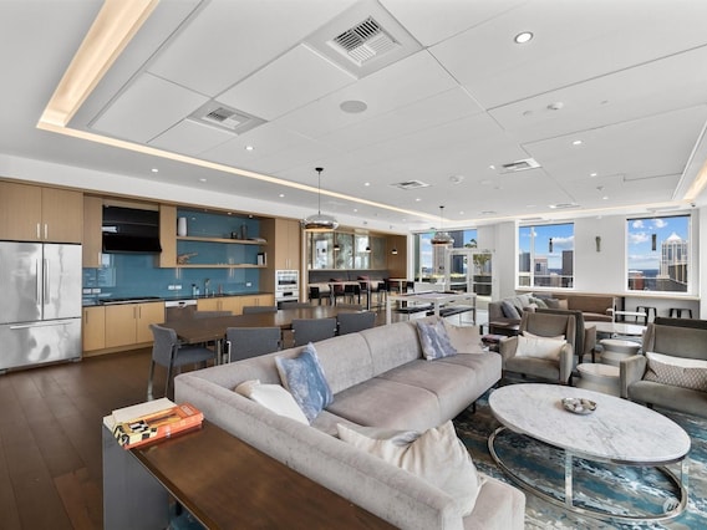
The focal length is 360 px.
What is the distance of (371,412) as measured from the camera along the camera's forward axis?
8.00 ft

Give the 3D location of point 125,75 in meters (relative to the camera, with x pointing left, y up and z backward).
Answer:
(1.73, 1.44, -2.73)

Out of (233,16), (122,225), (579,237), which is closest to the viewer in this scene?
(233,16)

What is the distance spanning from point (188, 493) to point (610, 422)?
8.48 feet

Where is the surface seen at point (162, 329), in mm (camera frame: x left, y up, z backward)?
(1937, -650, -3649)

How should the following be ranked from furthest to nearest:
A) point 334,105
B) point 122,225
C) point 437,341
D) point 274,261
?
point 274,261
point 122,225
point 437,341
point 334,105

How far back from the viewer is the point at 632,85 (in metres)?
2.87

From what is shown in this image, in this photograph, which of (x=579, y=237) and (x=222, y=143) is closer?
(x=222, y=143)

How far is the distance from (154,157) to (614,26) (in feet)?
16.3

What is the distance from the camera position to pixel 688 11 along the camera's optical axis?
2.02 m

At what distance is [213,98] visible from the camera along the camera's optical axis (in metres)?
3.13

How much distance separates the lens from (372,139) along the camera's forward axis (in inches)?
164

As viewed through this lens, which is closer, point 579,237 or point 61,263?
point 61,263

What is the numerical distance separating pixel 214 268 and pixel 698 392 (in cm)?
762

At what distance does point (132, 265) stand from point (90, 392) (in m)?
3.03

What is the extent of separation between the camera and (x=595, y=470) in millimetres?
2505

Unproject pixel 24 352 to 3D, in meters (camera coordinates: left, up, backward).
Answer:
(4.40, -1.17, -4.83)

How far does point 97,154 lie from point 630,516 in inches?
247

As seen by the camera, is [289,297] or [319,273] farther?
[319,273]

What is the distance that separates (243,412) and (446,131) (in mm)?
3495

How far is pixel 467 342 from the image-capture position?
13.4ft

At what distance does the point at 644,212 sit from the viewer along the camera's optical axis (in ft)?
28.7

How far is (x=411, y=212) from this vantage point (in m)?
9.69
